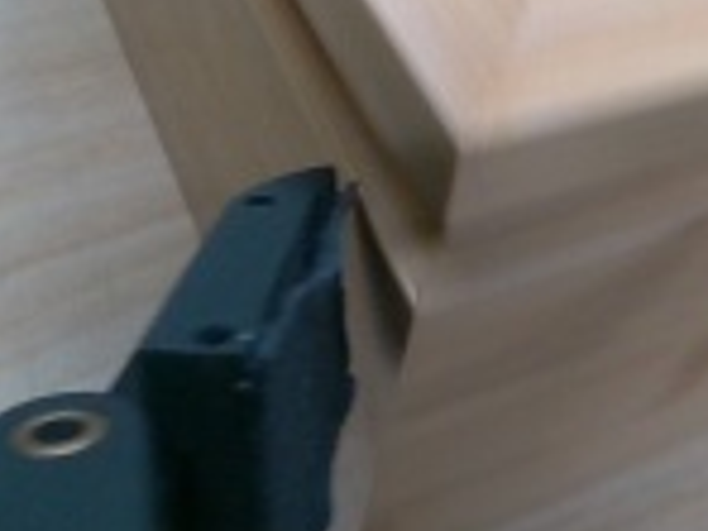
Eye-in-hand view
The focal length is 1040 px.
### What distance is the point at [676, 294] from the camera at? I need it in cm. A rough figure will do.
11 centimetres

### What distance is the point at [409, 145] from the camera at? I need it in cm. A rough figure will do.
9 centimetres

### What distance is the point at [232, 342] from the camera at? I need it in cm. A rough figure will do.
7 centimetres

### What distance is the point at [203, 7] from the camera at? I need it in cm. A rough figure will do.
15 centimetres

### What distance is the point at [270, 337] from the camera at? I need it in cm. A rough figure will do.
7 centimetres

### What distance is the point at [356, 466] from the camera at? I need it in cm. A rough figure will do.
12 centimetres

